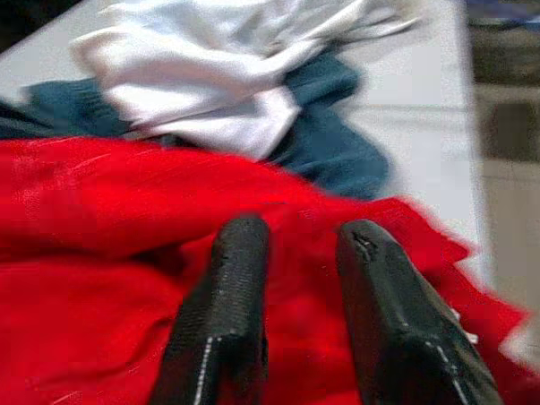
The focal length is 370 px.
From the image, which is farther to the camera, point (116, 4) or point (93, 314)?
point (116, 4)

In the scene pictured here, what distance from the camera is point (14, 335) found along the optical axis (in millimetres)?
120

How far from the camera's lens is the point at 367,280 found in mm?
69

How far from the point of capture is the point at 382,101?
1.082ft

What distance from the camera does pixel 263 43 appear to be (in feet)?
1.185

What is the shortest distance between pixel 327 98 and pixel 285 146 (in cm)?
9.2

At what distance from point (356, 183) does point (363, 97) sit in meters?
0.142

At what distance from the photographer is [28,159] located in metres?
0.157

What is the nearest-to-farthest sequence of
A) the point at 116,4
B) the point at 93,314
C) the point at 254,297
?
the point at 254,297 < the point at 93,314 < the point at 116,4

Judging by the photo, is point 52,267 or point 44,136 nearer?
point 52,267

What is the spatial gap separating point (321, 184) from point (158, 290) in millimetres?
131

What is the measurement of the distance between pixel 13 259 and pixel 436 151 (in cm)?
27.1

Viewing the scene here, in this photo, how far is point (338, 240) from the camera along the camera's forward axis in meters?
0.095

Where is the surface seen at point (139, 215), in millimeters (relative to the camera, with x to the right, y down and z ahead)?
(-48, 5, 135)

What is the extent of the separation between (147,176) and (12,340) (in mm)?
71

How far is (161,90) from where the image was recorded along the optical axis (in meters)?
0.207

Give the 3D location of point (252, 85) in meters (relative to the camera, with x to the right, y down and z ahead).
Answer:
(-0.010, -0.069, 0.216)

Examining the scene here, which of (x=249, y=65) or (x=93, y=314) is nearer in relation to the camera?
(x=93, y=314)

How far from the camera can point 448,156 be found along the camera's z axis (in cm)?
27.2

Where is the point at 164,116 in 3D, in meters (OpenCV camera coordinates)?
(-0.060, -0.049, 0.207)

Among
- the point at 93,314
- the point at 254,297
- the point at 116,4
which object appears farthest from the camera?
the point at 116,4

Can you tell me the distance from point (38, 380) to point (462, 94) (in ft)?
1.151

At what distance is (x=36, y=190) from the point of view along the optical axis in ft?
0.466
